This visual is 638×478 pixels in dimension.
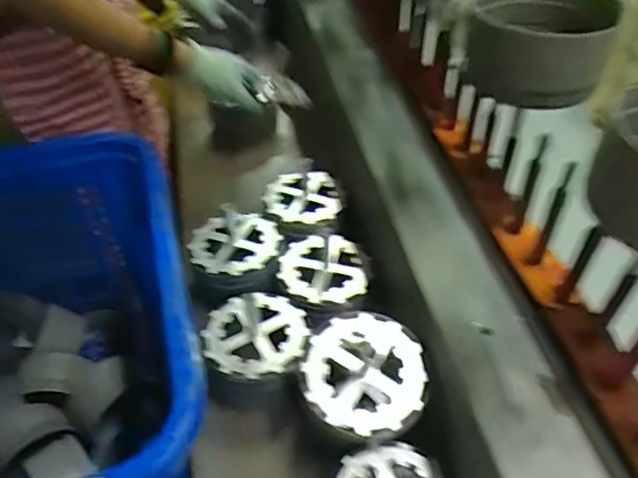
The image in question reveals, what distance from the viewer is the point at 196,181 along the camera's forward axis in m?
1.158

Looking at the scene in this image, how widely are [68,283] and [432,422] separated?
0.808 m

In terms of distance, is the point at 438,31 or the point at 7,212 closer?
the point at 438,31

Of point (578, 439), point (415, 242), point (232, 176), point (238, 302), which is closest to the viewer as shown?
point (578, 439)

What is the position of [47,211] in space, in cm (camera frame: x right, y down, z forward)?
(-48.3, -4.7, 101.5)

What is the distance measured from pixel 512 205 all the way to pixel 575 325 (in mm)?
155

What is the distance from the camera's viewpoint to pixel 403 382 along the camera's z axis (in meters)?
0.587

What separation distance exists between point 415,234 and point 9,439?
685 millimetres

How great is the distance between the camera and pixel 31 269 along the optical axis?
105.5 centimetres

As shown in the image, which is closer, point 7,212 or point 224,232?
point 224,232

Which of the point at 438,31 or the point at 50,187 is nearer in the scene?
the point at 438,31

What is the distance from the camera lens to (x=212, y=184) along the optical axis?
1159mm

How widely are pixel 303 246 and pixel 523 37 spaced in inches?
15.17

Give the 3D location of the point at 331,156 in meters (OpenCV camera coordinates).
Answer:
(0.024, -0.162, 1.130)

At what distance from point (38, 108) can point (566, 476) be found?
37.26 inches

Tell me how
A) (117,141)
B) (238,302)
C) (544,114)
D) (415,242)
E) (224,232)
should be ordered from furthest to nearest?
1. (117,141)
2. (224,232)
3. (238,302)
4. (415,242)
5. (544,114)

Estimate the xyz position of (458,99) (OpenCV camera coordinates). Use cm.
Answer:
(18.1, -18.0, 74.2)

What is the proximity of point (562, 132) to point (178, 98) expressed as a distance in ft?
2.360

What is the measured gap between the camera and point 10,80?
0.962 m

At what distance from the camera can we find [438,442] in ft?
1.834

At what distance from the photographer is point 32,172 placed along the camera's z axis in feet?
3.148

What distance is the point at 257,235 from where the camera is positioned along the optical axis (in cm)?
83.3

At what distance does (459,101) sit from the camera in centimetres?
74.0
